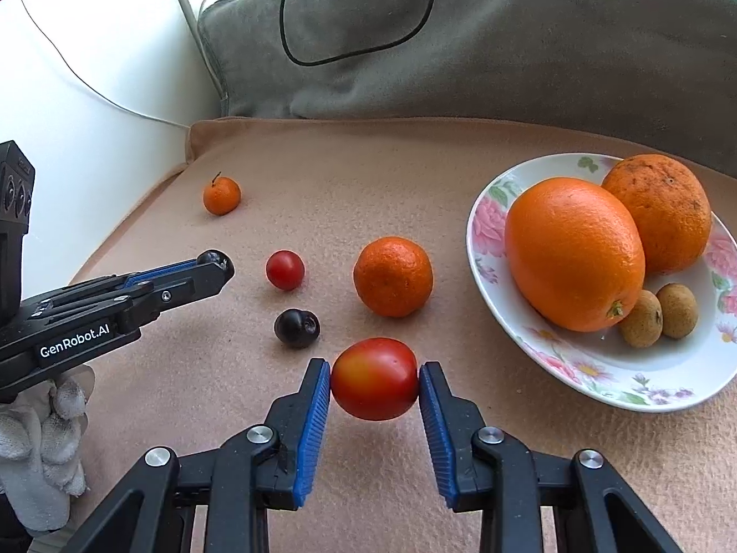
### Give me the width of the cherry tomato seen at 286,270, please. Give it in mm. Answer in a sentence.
In reality, the cherry tomato seen at 286,270 is 24 millimeters wide.

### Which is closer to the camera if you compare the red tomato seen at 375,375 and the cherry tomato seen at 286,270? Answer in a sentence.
Of the red tomato seen at 375,375 and the cherry tomato seen at 286,270, nearest the camera position is the red tomato.

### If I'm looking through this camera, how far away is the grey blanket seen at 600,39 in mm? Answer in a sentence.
From the viewpoint of this photo, the grey blanket is 157 millimeters away.

